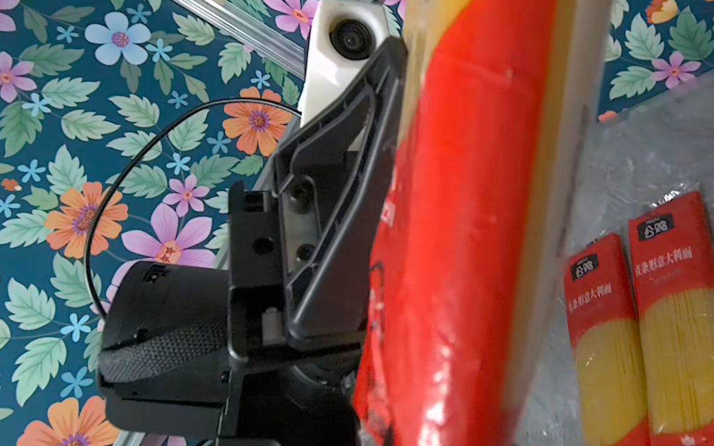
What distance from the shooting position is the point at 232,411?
0.766 feet

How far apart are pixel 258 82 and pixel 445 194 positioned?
86.7 cm

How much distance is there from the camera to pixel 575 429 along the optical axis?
49.9cm

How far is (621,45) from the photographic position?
53.7 centimetres

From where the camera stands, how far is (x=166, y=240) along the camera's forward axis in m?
0.80

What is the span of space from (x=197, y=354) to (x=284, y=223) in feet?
0.26

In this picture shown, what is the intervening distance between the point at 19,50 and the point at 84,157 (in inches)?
6.91

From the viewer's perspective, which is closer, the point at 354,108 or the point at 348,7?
the point at 354,108

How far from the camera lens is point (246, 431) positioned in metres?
0.24

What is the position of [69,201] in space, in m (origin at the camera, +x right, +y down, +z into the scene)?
(-0.410, -0.036, 0.767)

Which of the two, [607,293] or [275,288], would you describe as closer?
[275,288]

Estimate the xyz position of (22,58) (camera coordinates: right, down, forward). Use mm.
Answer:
(-489, -237, 771)

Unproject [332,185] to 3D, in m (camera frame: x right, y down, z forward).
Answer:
(-0.008, -0.015, 0.185)

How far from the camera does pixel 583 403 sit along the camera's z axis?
1.539 ft

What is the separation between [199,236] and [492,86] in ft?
2.62

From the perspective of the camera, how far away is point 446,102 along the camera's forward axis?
0.07 meters

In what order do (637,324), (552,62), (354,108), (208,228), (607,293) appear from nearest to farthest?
(552,62) < (354,108) < (637,324) < (607,293) < (208,228)

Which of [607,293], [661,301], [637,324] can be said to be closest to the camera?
[661,301]

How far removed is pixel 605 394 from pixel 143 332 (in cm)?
41.7

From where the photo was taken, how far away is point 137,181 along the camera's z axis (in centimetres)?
79.7

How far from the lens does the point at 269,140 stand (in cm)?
87.1

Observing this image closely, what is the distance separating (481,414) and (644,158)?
59.2cm

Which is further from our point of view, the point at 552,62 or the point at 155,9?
the point at 155,9
